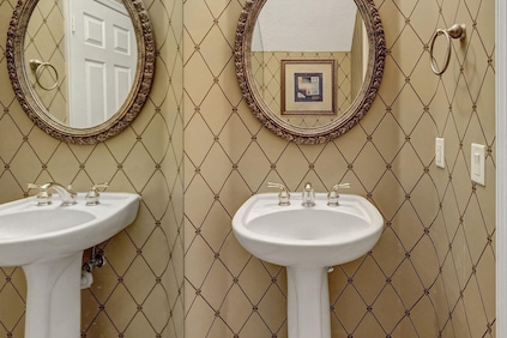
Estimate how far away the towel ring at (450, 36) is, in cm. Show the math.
Edge pixels: (464, 24), (434, 74)
Physical size ≈ 19.9 cm
Size in pixels = √((464 - 434)² + (74 - 24)²) = 58 px
Focal length ≈ 380 px
Depth = focal length · physical size / size in pixels = 380 · 19.9 / 58 = 130.4 cm
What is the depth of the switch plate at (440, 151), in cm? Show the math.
Edge pixels: (440, 137), (440, 168)
Physical size ≈ 12.3 cm
Size in pixels = 168 - 137 = 31 px
Depth = focal length · physical size / size in pixels = 380 · 12.3 / 31 = 150.8 cm
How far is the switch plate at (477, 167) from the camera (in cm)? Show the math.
Edge pixels: (478, 143), (477, 184)
Physical size ≈ 12.7 cm
Size in pixels = √((478 - 477)² + (184 - 143)²) = 41 px
Depth = focal length · physical size / size in pixels = 380 · 12.7 / 41 = 117.7 cm
